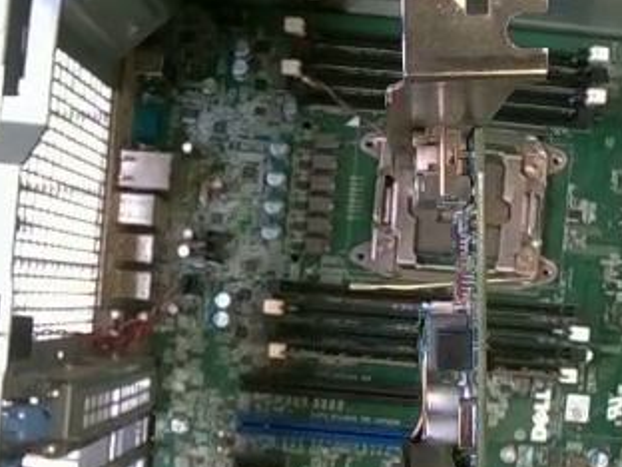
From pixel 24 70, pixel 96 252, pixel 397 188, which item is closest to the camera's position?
pixel 24 70

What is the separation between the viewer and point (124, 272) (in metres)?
0.382

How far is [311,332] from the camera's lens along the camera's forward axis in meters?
0.384

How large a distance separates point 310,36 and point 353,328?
14.3 centimetres

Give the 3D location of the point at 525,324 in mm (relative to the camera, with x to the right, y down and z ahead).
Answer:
(105, 44, 377)

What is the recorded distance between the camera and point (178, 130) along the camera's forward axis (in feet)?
1.324

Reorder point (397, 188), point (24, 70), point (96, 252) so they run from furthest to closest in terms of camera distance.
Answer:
point (397, 188)
point (96, 252)
point (24, 70)

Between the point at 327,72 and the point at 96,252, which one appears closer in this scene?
the point at 96,252

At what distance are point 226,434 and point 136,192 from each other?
125mm

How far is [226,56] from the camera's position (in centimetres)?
40.5

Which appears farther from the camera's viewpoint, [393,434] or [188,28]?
[188,28]

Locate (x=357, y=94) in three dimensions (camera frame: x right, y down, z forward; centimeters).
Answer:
(2.4, -6.8, 39.7)

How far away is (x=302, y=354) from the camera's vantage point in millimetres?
386

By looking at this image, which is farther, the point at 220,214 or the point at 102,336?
the point at 220,214

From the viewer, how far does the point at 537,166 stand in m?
0.383

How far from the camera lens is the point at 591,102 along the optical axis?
0.371m

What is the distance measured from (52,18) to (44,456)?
150 mm

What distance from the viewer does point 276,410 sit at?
0.388m

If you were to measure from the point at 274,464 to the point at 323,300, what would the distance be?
0.277 feet

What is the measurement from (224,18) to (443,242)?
6.07 inches

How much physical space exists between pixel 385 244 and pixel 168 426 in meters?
0.141

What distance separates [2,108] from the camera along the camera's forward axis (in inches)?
10.75

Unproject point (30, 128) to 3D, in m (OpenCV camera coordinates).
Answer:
(-0.090, -0.033, 0.270)
